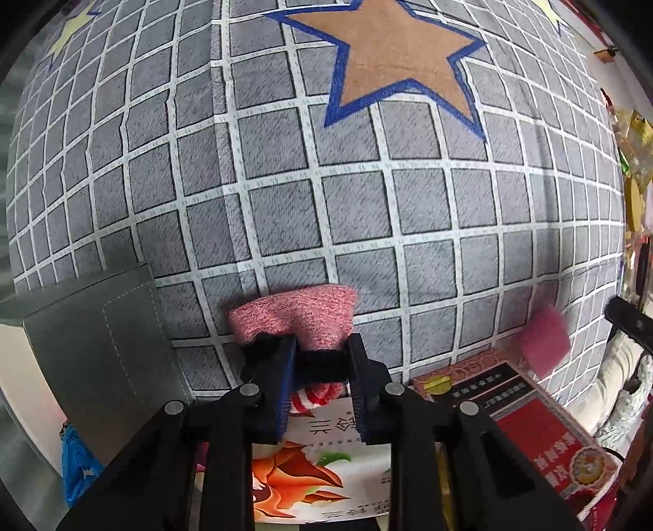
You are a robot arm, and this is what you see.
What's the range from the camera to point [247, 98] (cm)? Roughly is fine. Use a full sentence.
Point [247, 98] is at a depth of 13 cm.
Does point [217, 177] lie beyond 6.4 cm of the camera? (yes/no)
Yes
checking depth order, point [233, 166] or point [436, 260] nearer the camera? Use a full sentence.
From the camera's viewpoint, the closer of point [233, 166] and point [436, 260] is point [233, 166].
